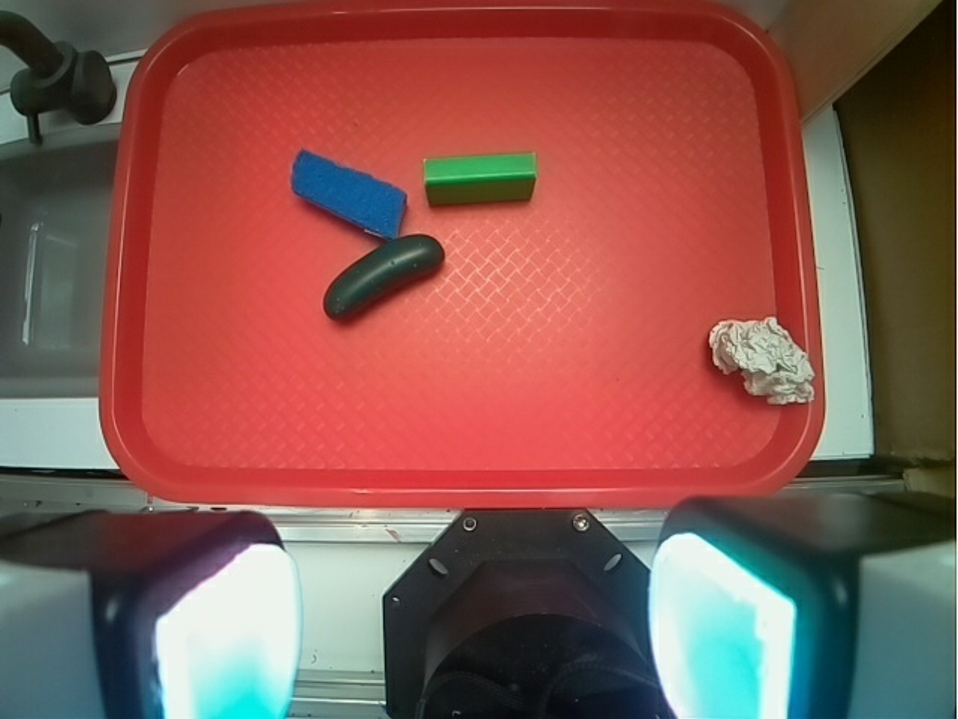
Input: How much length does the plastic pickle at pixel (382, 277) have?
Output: 0.070 metres
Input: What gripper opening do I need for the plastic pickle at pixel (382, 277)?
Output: 0.024 metres
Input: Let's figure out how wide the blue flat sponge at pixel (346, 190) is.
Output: 0.028 metres
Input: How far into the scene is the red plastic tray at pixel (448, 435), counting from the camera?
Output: 0.279 metres
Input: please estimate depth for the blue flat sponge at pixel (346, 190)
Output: 0.267 metres
